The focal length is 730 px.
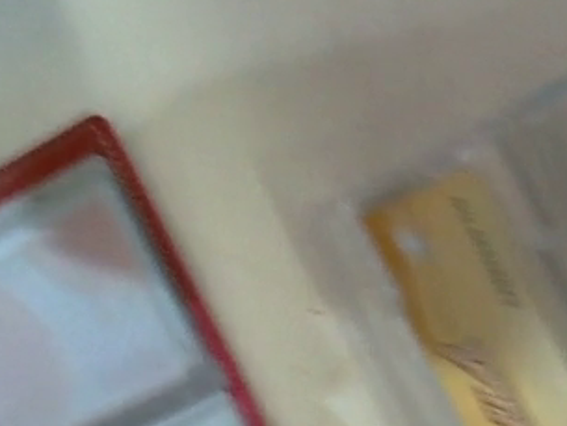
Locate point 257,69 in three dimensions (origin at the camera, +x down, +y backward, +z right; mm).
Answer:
(-39, -198, -7)

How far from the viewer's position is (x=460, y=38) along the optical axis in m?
0.185

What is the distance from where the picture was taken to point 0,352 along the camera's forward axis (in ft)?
0.685

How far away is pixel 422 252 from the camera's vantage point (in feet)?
0.573

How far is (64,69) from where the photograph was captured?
0.691 ft

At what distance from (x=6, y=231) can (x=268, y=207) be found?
0.238 ft

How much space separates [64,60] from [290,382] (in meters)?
0.110

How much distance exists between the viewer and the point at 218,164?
0.663 ft

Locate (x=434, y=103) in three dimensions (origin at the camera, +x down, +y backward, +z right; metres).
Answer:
(-0.029, -0.188, 0.039)

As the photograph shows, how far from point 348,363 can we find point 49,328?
82mm

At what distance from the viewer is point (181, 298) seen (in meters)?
0.202

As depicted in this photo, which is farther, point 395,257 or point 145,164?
point 145,164

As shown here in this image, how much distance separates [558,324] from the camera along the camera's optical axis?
18.3 centimetres

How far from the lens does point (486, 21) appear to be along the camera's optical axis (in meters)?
0.183

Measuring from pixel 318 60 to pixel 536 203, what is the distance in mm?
68

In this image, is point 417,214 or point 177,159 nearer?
point 417,214

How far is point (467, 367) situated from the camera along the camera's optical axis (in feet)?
0.577

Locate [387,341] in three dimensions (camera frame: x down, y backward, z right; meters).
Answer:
(0.034, -0.195, 0.028)

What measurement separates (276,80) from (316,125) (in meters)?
0.016

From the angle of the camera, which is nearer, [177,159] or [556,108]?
[556,108]

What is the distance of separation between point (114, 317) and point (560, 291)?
0.118 meters
